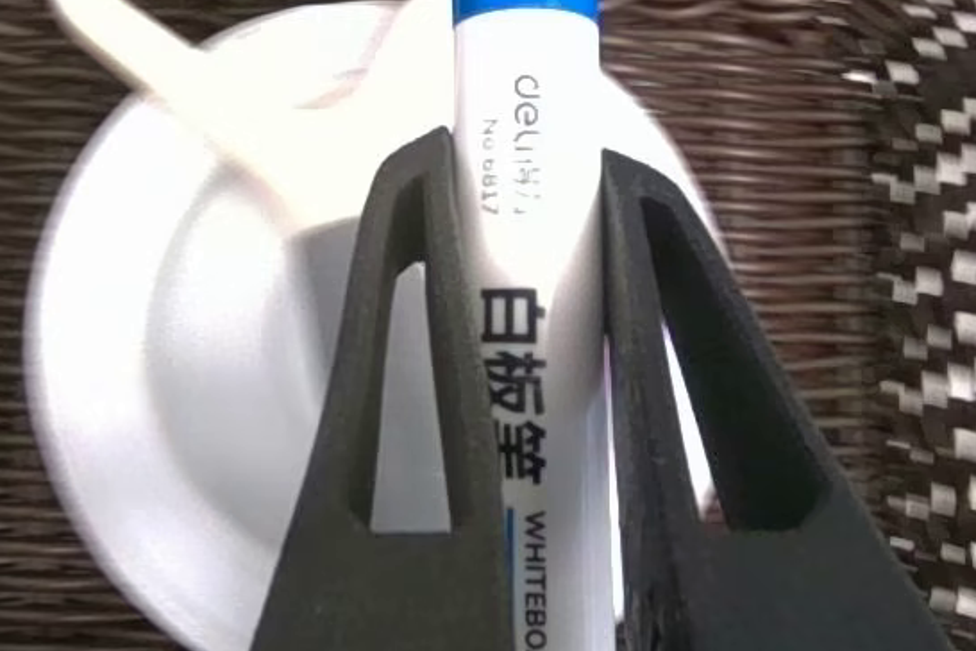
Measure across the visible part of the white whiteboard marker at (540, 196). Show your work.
True size ≈ 1.7 cm
Edges: (466, 198), (598, 195)
Size in pixels = √((598 - 466)² + (198 - 195)²) = 132 px
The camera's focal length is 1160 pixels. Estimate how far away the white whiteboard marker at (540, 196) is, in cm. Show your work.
Depth = focal length · true size / size in pixels = 1160 · 1.7 / 132 = 14.9 cm
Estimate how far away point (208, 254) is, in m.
0.172
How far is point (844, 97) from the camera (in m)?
0.240
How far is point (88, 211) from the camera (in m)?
0.167
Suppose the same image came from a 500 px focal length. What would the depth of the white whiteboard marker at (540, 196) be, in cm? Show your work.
Depth = focal length · true size / size in pixels = 500 · 1.7 / 132 = 6.4 cm
